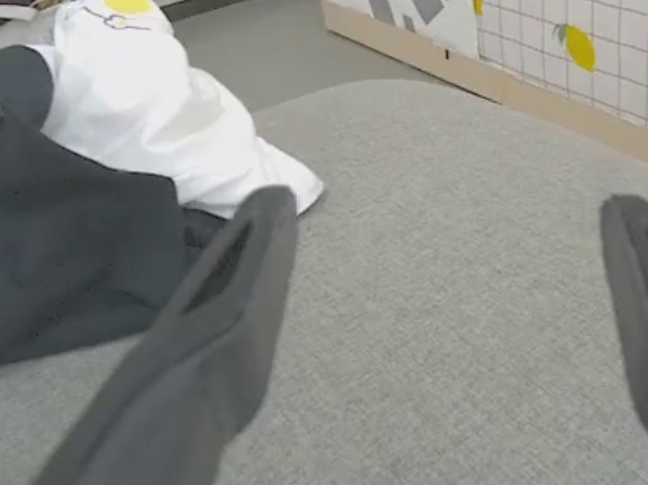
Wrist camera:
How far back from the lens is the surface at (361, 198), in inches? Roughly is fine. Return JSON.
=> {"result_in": 17}
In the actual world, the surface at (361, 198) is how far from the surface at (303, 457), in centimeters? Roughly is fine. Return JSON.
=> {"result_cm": 18}
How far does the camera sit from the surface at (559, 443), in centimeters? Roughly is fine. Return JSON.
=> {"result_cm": 26}
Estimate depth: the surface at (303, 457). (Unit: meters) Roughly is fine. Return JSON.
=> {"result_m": 0.28}
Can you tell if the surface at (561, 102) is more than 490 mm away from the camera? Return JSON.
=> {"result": true}
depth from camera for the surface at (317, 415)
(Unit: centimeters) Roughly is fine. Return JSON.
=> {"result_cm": 30}
